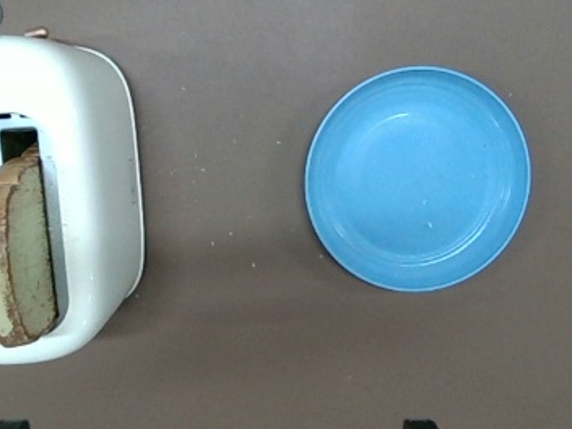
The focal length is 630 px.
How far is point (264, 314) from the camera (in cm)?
58.9
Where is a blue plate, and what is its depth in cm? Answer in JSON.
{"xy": [418, 179], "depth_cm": 56.5}
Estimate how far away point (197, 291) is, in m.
0.58
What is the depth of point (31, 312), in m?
0.38
